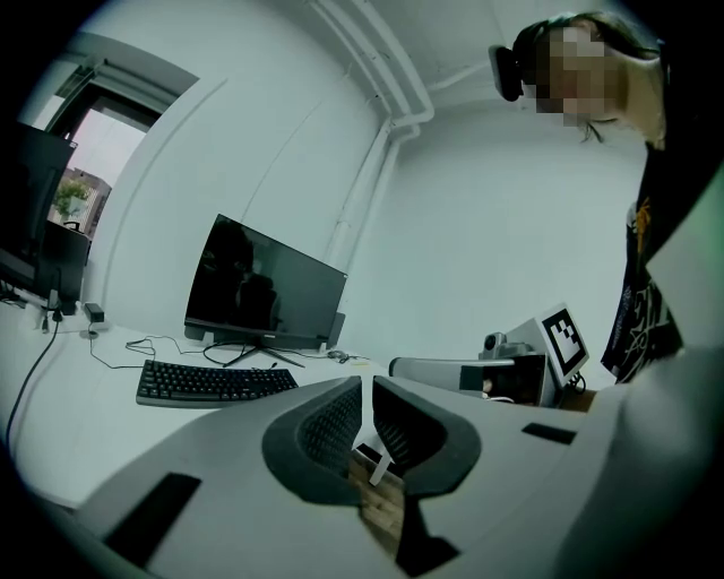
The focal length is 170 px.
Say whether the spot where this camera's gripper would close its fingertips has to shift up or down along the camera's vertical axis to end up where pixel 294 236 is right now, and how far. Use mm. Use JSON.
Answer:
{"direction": "up", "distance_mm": 353}

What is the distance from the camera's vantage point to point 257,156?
61.4 centimetres

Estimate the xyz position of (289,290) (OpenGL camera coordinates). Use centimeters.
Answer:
(-30.7, 0.5, -65.8)

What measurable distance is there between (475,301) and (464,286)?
106mm

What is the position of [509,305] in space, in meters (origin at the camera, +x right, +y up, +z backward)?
(0.774, -0.078, -0.759)

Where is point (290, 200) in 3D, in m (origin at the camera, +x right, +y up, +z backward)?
(-0.400, 0.486, -0.812)

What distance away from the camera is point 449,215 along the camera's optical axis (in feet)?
3.329

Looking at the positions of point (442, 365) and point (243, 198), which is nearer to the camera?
point (442, 365)

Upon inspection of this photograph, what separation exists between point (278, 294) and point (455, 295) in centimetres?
91.0

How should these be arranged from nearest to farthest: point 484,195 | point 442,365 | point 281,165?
point 442,365, point 281,165, point 484,195

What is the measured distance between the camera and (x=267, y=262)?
574 mm

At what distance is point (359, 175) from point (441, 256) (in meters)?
0.823

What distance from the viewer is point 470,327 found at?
855 mm

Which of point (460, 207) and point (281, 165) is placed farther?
point (460, 207)

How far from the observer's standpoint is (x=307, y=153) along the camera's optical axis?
2.649 feet

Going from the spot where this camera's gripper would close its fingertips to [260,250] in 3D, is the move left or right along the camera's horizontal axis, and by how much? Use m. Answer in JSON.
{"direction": "left", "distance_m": 0.379}

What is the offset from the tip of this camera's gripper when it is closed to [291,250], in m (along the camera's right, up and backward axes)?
(-0.299, 0.215, -0.527)

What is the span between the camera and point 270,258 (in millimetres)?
581

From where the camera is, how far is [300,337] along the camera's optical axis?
0.732 metres

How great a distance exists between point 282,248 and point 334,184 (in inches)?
26.75

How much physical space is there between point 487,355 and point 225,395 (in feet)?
1.757

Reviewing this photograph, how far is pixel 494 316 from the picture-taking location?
793mm

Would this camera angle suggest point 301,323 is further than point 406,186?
No

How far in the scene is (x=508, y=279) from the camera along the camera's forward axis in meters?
0.781

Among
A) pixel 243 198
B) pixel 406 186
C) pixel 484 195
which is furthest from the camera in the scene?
pixel 406 186

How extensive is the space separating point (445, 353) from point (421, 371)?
3.042 ft

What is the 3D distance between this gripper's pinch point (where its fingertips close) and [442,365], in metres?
0.053
